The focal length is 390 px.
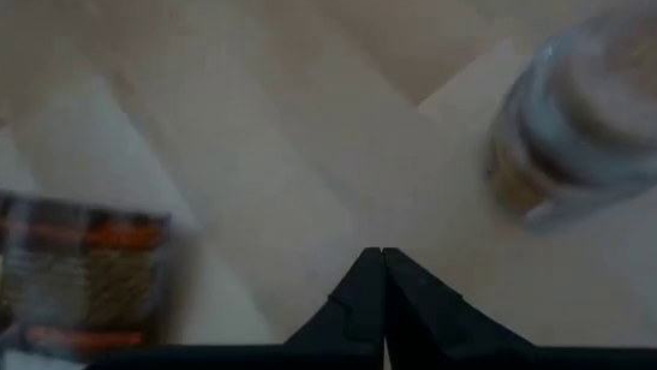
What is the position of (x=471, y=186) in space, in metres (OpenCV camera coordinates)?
(0.048, 0.001, 0.129)

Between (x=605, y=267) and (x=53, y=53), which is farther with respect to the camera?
(x=53, y=53)

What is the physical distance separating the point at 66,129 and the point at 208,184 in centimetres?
6.8

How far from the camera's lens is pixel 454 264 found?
0.123m

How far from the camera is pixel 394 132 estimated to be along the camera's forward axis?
0.139 m

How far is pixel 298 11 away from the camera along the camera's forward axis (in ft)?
0.524

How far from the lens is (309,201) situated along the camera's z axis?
0.447ft

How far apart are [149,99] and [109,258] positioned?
69 millimetres

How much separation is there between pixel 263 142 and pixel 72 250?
0.069m

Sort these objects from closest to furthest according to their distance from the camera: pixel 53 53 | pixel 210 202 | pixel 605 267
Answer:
pixel 605 267, pixel 210 202, pixel 53 53

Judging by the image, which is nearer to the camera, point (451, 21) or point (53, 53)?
point (451, 21)

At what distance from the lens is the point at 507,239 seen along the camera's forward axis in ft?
0.401

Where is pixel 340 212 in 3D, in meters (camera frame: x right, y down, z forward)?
(0.004, 0.009, 0.133)

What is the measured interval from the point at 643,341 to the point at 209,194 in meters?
0.146

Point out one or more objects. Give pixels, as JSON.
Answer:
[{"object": "clear jar", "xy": [607, 111]}]

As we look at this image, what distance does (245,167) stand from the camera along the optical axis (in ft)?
0.472

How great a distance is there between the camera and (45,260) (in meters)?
0.119

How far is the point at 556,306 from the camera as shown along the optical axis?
114 millimetres
